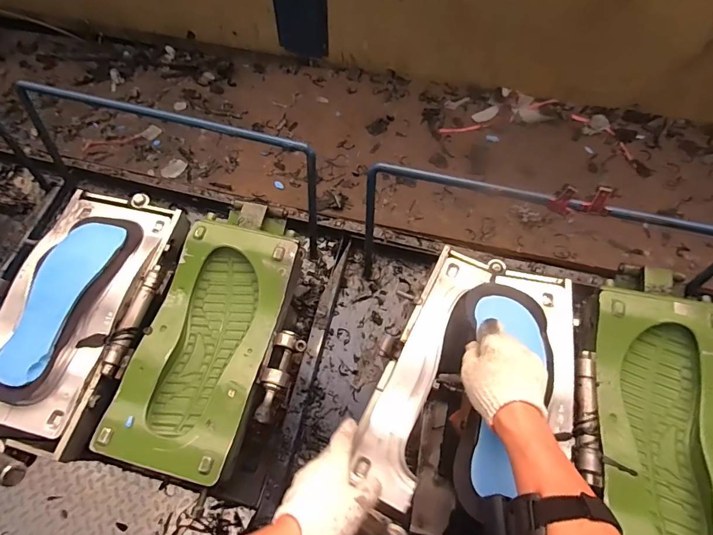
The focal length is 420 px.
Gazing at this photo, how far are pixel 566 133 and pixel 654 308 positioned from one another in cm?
59.2

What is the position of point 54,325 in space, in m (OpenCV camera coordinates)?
(-0.421, 0.080, 0.580)

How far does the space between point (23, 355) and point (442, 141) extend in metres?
0.91

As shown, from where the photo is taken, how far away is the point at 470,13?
37.56 inches

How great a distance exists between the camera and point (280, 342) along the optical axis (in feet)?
1.86

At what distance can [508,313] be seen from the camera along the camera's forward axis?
56.4cm

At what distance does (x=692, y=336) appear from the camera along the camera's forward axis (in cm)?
59.3

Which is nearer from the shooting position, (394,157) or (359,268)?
(359,268)

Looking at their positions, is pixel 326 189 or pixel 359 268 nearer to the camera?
pixel 359 268

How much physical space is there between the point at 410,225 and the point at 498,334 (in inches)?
16.99

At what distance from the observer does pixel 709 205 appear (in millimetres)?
916

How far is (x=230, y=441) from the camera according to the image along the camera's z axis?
527mm

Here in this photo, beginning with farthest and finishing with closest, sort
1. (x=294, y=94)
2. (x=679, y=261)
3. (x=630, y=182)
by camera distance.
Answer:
(x=294, y=94) > (x=630, y=182) > (x=679, y=261)

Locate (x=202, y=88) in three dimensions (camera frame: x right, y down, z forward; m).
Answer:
(-0.431, -0.499, 1.161)

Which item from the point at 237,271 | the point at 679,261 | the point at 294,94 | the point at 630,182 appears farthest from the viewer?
the point at 294,94

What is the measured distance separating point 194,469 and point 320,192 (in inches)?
23.79

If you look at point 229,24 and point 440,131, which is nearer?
point 440,131

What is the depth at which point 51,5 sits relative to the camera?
1356 mm

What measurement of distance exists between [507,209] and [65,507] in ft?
5.33

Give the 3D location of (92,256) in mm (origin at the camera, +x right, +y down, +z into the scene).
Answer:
(-392, -17, 618)

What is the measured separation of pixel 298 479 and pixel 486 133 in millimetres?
908

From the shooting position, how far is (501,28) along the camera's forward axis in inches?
37.51

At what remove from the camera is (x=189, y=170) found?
99.8cm
